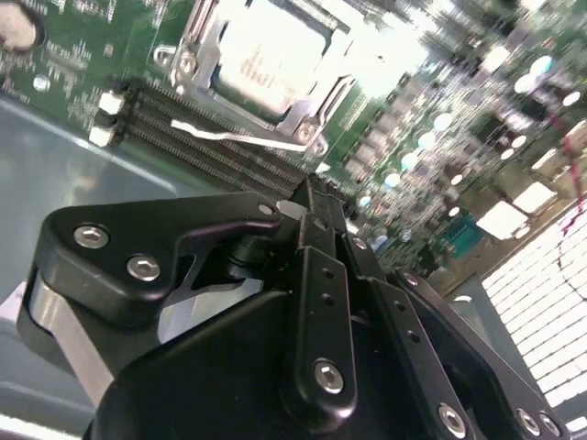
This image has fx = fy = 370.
[request] Quick one: depth of the surface at (85, 250)?
[reply] approx. 0.067 m
[request] How far into the scene is the surface at (380, 369), counting from the camera?
[reply] approx. 0.079 m
[request] In terms of distance to the camera, which is greater: the surface at (479, 349) or the surface at (369, 192)?
[reply] the surface at (369, 192)
[request] Distance from camera to the surface at (220, 36): does it exceed 0.11 m?
[reply] yes
